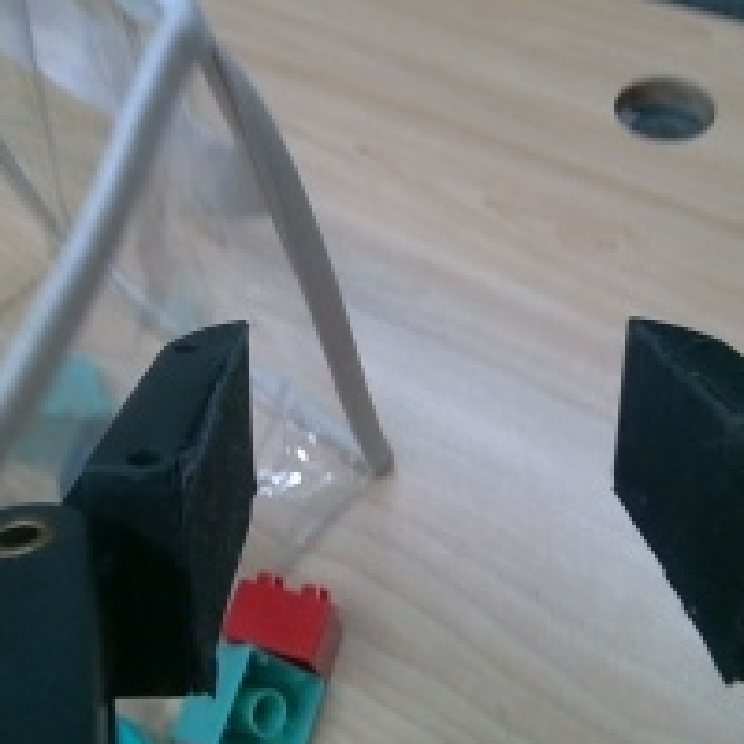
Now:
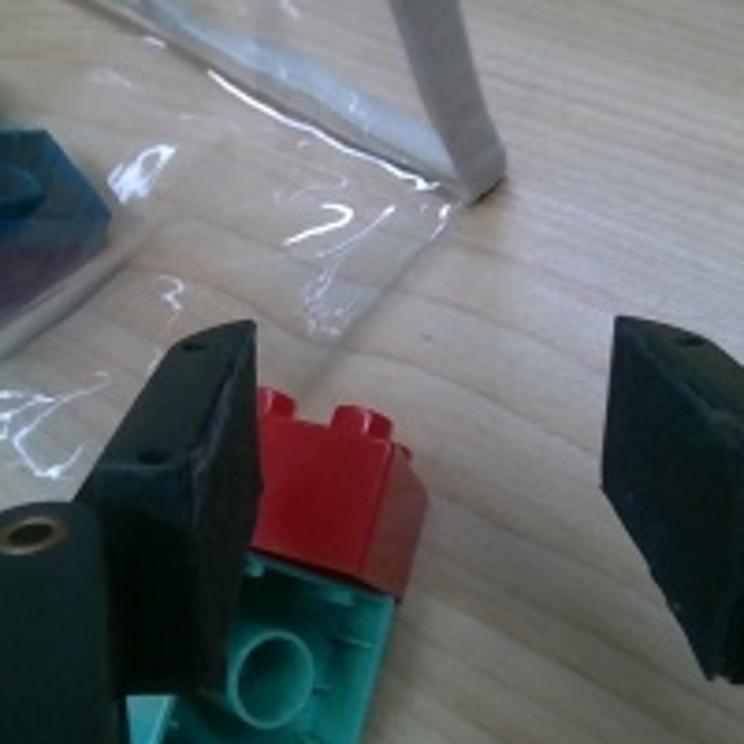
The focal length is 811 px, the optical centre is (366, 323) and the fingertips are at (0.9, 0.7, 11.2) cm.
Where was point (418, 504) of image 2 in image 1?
[338, 636]
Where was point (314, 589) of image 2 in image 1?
[286, 672]
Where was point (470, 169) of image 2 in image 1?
[370, 452]
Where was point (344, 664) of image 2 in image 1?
[296, 713]
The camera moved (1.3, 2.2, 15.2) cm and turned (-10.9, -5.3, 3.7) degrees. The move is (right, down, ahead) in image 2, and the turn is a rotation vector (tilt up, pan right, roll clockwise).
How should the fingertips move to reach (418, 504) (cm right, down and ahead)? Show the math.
Match in image 1: (338, 636)
Lens distortion: small, but the parallax is too slight for a reliable depth
Depth by eye ≈ 13.2 cm
Right of the camera = (x − centre x) × depth / focal length = (418 − 366) × 13.2 / 811 = 0.8 cm
Down from the camera = (y − centre y) × depth / focal length = (504 − 323) × 13.2 / 811 = 2.9 cm
Offset = (right, down, depth) − fingertips = (0.8, 2.9, 13.2) − (0.9, 0.7, 11.2) = (-0.1, 2.2, 2.0) cm
Between the fingers? no
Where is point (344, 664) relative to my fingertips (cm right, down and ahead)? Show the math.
Match in image 1: (296, 713)
Lens distortion: small
Without the rotation = (296, 713) rotated by (10.9, 5.3, -3.7) degrees = (392, 537)
Shift in y = 537 − 664 = -127 px
Pixels from centre = 537 − 323 = 214 px
Depth = (focal length × move down − pixels from centre × move ahead) / shift = (811 × 2.2 − 214 × 15.2) / (-127) = (1784.2 − 3252.8) / (-127) = -1468.6 / (-127) = 11.6 cm
Right of the camera = (x − centre x) × depth / focal length = (344 − 366) × 11.6 / 811 = -0.3 cm
Down from the camera = (y − centre y) × depth / focal length = (664 − 323) × 11.6 / 811 = 4.9 cm
Offset = (right, down, depth) − fingertips = (-0.3, 4.9, 11.6) − (0.9, 0.7, 11.2) = (-1.2, 4.2, 0.4) cm
Between the fingers? no
